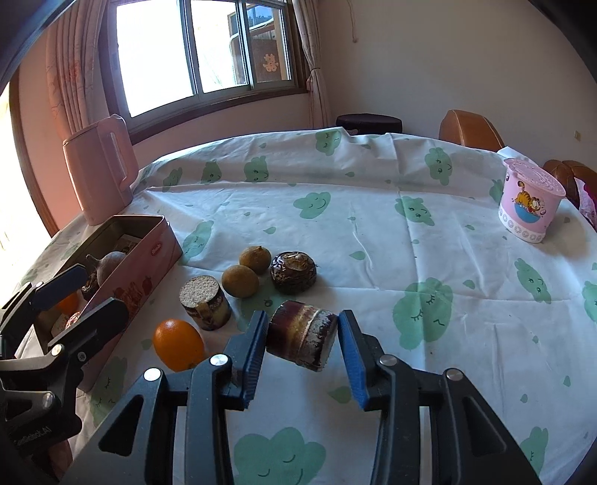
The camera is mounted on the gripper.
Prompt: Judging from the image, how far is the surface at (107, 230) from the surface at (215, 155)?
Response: The distance is about 23.0 cm.

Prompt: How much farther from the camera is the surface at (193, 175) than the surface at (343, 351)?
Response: Roughly 27.7 cm.

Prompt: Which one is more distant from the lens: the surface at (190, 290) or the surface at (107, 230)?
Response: The surface at (107, 230) is deeper.

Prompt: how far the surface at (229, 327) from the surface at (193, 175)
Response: Around 33.8 cm, point to point.

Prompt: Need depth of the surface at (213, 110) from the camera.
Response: The depth is 117.8 cm.

